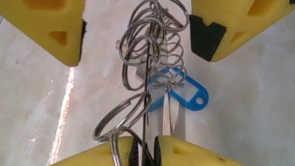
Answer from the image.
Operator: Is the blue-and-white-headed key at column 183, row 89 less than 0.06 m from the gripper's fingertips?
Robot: no
